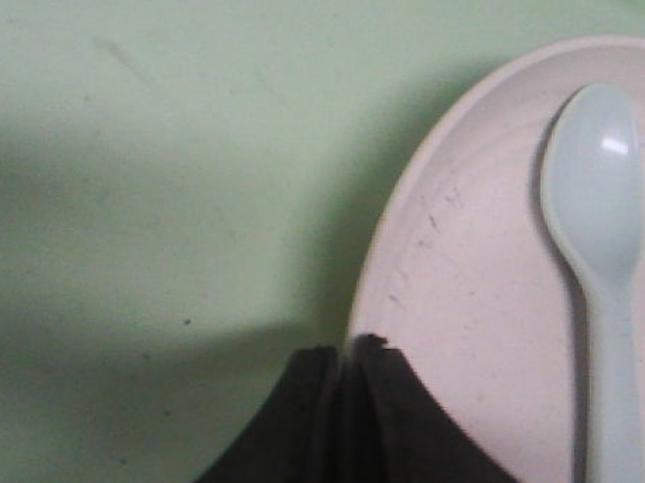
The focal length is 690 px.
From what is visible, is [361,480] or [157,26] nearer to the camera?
[361,480]

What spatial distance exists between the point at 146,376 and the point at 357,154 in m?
0.074

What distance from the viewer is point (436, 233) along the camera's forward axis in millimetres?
168

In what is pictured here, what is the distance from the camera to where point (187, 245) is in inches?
5.61

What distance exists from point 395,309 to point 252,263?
34 mm

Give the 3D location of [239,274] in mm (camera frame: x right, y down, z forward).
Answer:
(-17, 7, 147)

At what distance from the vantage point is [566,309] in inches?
7.31

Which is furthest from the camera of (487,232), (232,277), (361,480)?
(487,232)

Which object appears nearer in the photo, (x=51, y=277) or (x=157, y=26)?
(x=51, y=277)

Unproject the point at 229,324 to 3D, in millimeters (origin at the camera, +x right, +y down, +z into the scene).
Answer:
(-19, 17, 143)

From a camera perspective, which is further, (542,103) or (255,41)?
(542,103)

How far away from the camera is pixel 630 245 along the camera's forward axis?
0.632 feet

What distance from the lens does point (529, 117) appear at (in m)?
0.185

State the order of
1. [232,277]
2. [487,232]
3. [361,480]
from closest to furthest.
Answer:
1. [361,480]
2. [232,277]
3. [487,232]

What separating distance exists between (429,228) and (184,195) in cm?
5.9

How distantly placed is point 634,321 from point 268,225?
0.113m

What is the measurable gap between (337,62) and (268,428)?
0.111 m

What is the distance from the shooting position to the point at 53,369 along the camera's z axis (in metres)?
0.124

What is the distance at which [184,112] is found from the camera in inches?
5.89

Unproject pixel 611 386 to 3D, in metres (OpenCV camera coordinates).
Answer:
(0.076, 0.038, 0.181)

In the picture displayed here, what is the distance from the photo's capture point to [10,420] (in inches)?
4.66

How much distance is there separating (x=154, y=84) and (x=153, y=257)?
38mm

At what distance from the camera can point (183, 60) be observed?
15.3 centimetres
